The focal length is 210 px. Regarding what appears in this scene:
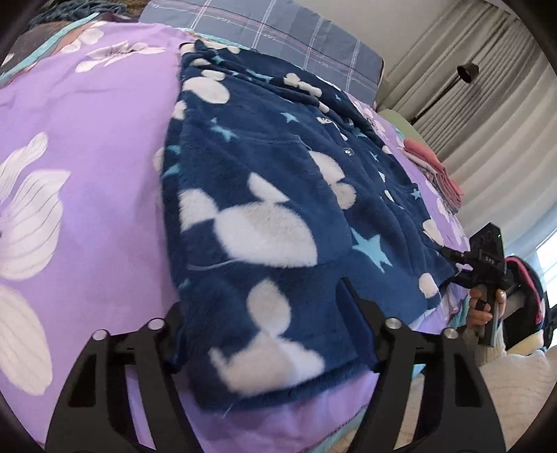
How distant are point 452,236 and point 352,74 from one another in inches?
44.72

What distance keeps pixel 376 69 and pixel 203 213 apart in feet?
5.148

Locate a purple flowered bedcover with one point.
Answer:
(87,156)

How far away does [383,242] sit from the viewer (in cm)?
18.1

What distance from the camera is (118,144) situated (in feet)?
0.410

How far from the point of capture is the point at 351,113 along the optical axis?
1.252 feet

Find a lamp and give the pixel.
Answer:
(468, 71)

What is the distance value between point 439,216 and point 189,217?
0.528 metres

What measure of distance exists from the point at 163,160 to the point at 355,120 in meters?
0.404

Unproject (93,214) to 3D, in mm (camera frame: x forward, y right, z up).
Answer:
(93, -109, 7)

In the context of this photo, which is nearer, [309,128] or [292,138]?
[292,138]

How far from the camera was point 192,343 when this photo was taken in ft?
0.253

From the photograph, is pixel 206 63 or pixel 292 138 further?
pixel 206 63

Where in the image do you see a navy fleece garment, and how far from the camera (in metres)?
(264, 195), 0.123 metres

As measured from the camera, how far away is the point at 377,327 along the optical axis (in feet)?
0.239

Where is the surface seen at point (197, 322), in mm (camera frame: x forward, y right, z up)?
(81, -33, -41)

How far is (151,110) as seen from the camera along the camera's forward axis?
0.160 meters

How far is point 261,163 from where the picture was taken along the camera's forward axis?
147 millimetres

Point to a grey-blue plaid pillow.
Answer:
[279, 35]

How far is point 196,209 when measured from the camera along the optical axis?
104mm
